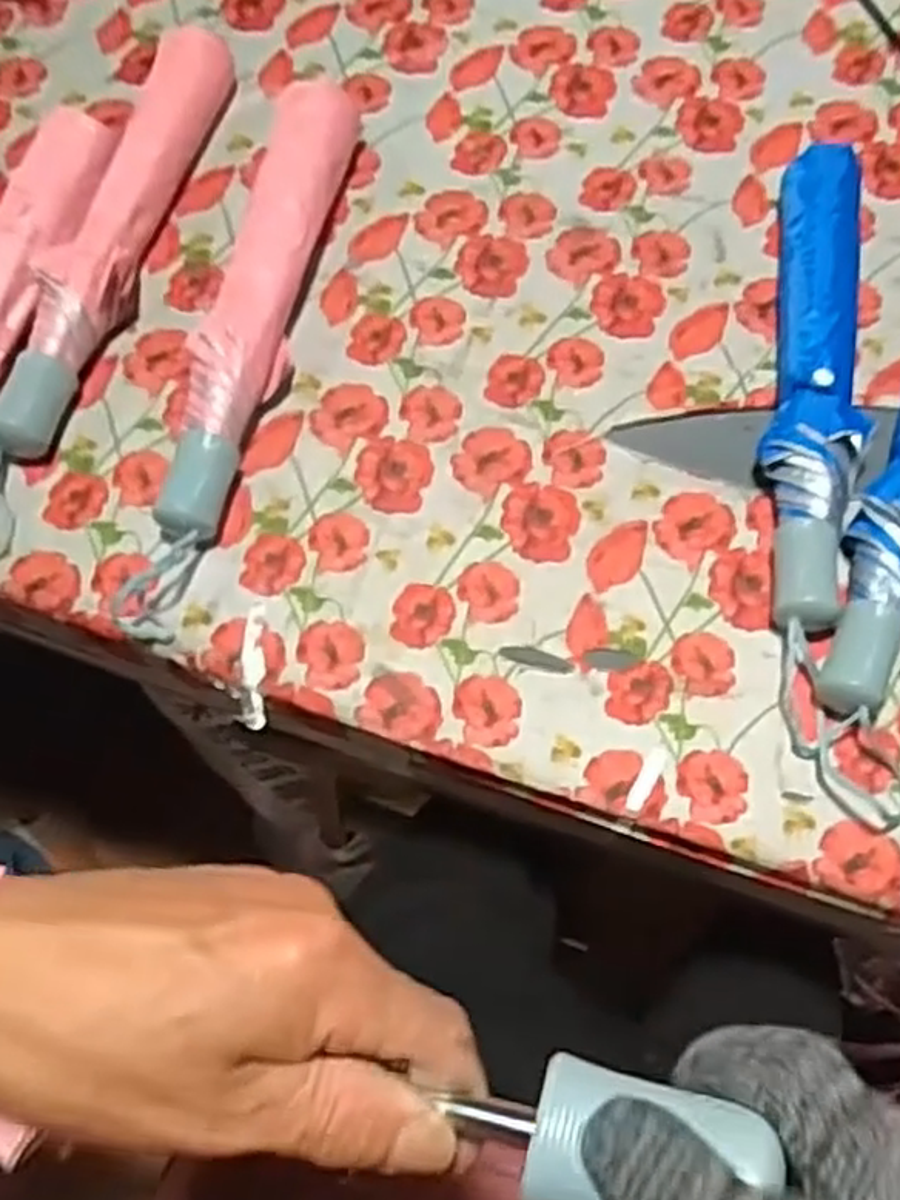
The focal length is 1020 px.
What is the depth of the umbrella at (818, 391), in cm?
64.2
